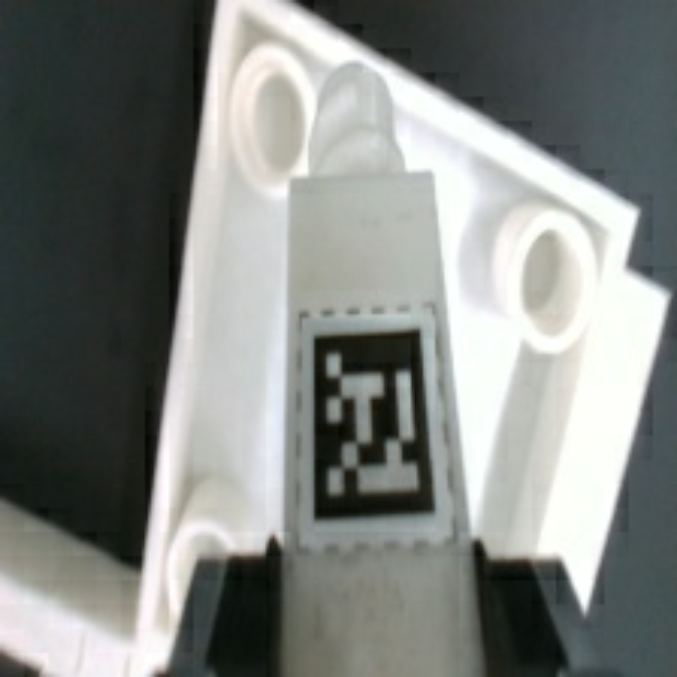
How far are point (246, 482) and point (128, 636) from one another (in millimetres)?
65

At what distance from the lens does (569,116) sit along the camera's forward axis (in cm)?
21.1

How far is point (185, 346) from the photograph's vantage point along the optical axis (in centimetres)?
20.7

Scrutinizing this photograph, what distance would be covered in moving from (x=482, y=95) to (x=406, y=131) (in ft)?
0.111

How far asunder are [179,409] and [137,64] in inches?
3.32

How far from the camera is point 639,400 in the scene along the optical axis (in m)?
0.219

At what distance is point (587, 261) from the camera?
19.4 cm

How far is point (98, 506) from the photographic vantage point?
0.227 metres

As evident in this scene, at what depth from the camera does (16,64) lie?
0.661 feet

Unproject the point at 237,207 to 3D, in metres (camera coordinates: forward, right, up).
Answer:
(0.212, -0.047, 0.032)

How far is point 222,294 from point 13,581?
118mm

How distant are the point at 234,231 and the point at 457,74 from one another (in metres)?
0.106

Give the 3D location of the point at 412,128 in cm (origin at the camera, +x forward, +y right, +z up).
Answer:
(21.0, 3.0, 5.1)

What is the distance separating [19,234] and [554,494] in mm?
245

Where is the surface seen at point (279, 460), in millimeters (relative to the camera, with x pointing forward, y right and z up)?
(227, -30, -34)

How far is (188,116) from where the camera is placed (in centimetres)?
20.7

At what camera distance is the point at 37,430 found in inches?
8.71

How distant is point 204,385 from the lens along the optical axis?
0.727ft
